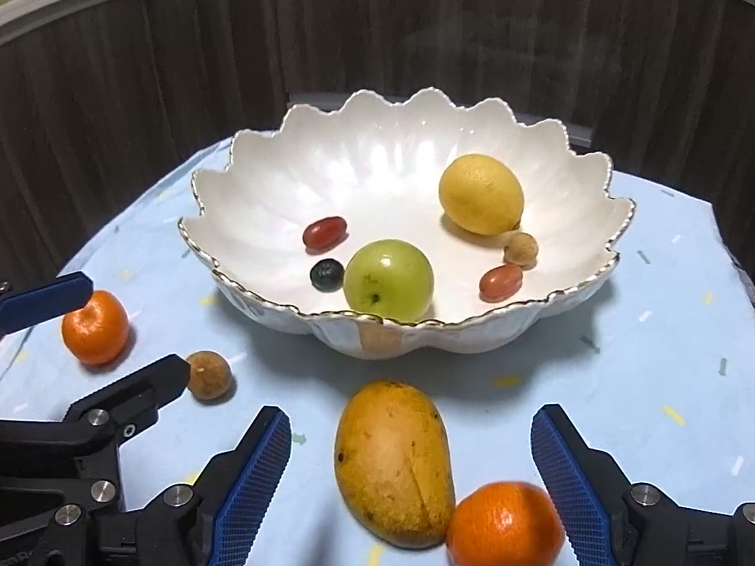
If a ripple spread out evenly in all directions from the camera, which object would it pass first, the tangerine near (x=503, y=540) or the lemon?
The tangerine
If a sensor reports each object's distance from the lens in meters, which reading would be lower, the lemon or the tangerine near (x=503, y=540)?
The tangerine
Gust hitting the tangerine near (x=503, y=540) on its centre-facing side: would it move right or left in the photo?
Right
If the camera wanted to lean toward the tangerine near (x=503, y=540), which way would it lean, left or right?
Right
